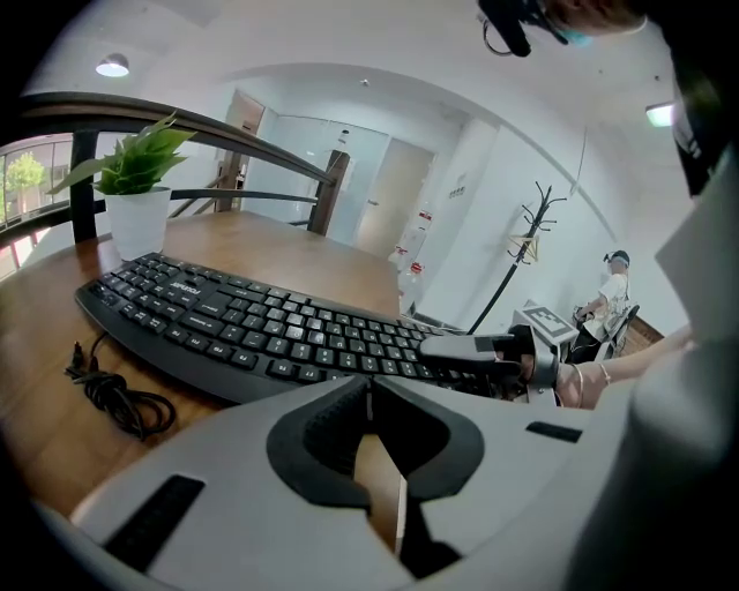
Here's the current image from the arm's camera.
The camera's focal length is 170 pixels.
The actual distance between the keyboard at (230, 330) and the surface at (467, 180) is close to 2.14 m.
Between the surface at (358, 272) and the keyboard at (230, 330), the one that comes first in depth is the keyboard at (230, 330).
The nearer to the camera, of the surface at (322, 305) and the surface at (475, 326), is the surface at (322, 305).
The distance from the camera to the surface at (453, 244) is 1.47 m.
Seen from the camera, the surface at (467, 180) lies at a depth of 1.51 m.
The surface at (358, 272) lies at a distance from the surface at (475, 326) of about 1.58 m.
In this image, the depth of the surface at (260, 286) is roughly 0.18 m.
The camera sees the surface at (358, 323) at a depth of 0.19 m.
